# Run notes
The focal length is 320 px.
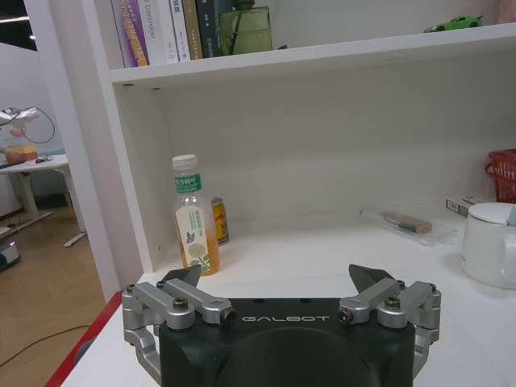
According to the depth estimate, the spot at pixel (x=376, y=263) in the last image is 52.3 centimeters from the camera.
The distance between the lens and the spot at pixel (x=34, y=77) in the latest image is 402.4 centimeters.
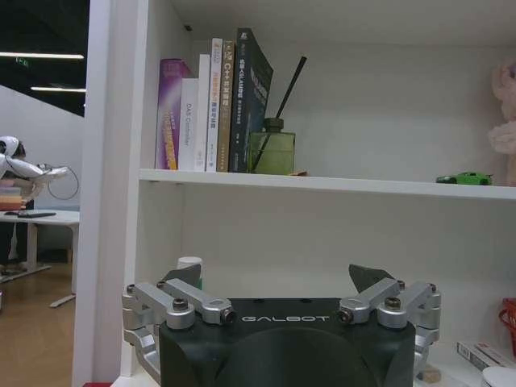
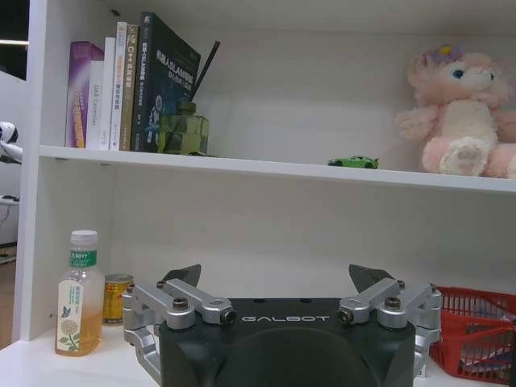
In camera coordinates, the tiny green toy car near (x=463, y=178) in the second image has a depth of 50.6 centimeters.
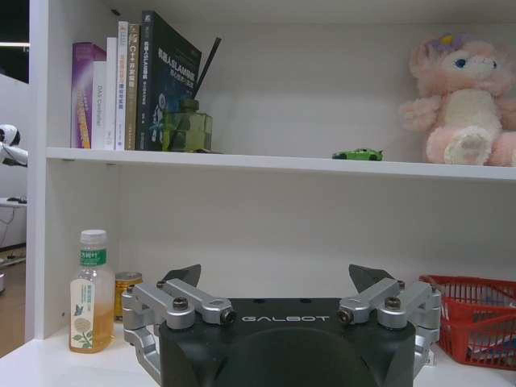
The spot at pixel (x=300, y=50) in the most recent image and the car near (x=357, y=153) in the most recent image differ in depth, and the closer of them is the car near (x=357, y=153) in the most recent image.
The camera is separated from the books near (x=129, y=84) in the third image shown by 57.2 centimeters.
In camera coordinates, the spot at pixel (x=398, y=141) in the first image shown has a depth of 72.8 centimeters.
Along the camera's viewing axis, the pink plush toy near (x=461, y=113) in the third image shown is 57.3 centimeters out.
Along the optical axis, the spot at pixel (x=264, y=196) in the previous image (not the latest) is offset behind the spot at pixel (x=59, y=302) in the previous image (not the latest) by 22.7 centimeters.
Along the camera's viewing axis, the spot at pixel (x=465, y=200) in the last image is 70.0 centimeters out.
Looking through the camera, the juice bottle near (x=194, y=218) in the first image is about 50.8 centimeters away.
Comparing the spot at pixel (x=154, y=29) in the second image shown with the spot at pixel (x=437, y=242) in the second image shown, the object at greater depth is the spot at pixel (x=437, y=242) in the second image shown.
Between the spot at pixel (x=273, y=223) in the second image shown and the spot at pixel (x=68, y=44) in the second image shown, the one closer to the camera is the spot at pixel (x=273, y=223) in the second image shown.
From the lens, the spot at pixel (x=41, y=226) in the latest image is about 55.0 centimeters away.
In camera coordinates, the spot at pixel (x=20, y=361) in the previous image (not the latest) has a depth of 49.3 centimeters.
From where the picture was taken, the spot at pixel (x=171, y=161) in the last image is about 52.1 centimeters away.
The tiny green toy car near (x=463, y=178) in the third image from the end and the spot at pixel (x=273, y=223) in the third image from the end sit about 38.5 centimeters from each other.
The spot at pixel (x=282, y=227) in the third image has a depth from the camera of 73.7 centimeters.
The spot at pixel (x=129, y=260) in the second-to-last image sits 77.8 centimeters from the camera.
